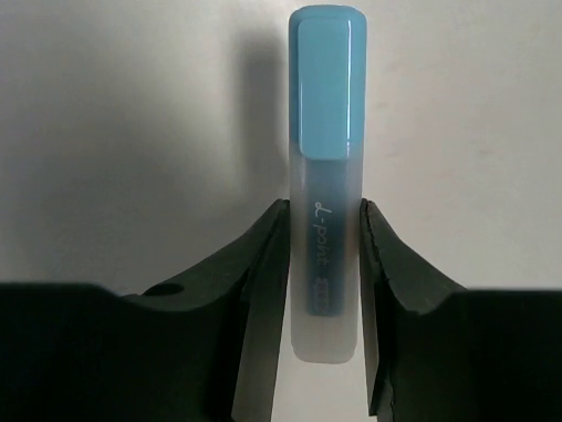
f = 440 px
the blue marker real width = 2.2 centimetres.
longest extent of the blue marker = 11.0 centimetres.
